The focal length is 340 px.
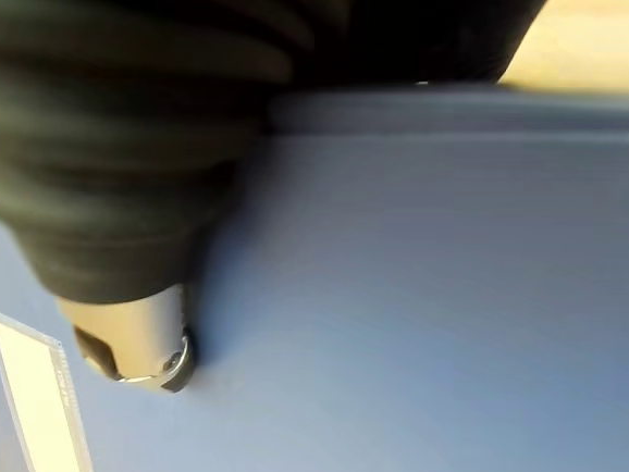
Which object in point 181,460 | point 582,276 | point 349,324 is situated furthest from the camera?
point 181,460

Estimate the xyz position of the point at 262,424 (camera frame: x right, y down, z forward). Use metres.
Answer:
(-0.022, 0.080, 0.140)

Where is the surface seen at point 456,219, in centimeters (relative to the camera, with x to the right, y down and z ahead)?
(4.0, -0.5, 9.9)

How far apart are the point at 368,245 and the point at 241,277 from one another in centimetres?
5.1

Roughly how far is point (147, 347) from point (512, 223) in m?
0.131

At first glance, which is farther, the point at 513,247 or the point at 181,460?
the point at 181,460

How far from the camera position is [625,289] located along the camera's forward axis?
0.088 m

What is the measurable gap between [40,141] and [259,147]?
5.8 centimetres

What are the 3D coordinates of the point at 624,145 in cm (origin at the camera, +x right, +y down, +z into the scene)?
(7.1, -2.1, 8.3)

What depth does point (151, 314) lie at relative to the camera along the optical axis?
0.406 ft

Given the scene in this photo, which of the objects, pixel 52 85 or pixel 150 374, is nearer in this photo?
pixel 52 85

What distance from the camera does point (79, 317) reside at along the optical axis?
0.119 meters

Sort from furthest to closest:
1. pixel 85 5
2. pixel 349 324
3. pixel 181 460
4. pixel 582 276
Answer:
pixel 181 460 > pixel 349 324 > pixel 582 276 > pixel 85 5

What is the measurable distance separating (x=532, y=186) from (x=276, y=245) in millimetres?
76

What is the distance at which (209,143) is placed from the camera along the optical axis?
0.306 ft

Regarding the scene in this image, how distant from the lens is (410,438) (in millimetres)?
116

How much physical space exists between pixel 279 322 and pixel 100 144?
0.080m

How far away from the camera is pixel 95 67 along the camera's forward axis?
0.233ft

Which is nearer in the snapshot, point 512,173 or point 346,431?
point 512,173

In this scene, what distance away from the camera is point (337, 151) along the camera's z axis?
0.107 metres

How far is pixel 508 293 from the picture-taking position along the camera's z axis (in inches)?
3.85

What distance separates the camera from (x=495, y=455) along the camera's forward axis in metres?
0.107

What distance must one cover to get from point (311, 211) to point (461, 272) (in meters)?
0.049
